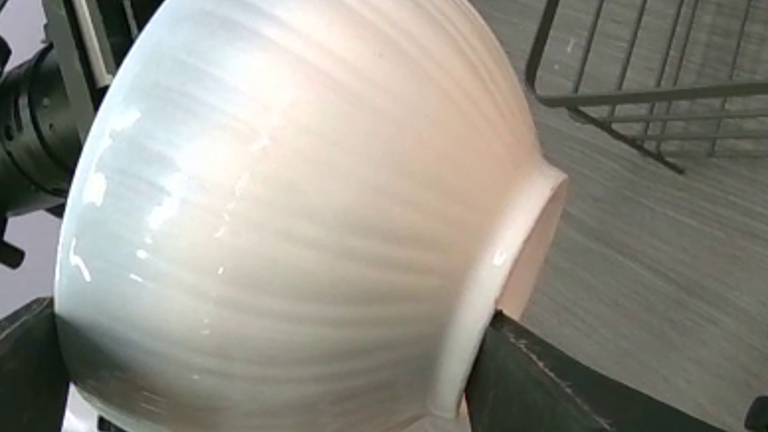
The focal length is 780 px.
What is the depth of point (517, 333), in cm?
12.4
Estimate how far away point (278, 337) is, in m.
0.122
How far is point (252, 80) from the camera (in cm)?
11.9
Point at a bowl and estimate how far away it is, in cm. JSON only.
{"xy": [282, 211], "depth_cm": 11.8}
